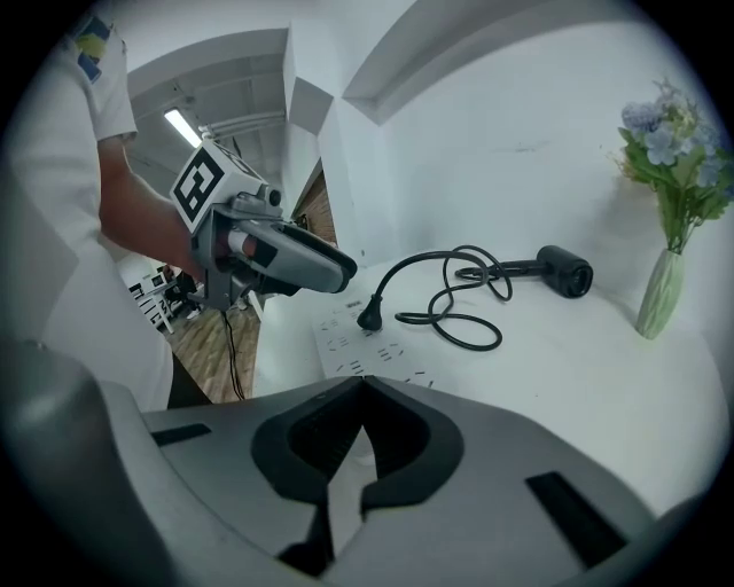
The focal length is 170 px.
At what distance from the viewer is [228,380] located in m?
1.13

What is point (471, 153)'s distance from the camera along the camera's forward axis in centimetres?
37.0

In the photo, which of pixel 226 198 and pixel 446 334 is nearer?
pixel 226 198

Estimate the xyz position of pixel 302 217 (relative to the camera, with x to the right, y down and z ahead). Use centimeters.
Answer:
(-128.7, -146.4, 315.5)

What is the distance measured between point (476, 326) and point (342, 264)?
194mm

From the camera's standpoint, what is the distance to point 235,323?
2.05 meters

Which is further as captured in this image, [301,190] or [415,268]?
[301,190]

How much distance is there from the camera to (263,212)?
0.514 feet

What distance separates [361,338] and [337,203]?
0.95m

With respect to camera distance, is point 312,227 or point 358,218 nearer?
point 358,218

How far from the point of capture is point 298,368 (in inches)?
7.89

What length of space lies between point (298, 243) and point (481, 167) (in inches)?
20.87

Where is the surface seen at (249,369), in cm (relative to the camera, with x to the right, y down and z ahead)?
(-100.7, 67.2, 124.0)

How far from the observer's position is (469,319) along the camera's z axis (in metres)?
0.23

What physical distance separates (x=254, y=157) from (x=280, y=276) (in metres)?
5.66

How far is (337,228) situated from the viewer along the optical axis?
109.2 centimetres

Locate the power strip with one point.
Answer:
(350, 343)

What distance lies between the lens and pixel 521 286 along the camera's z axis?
0.28 meters
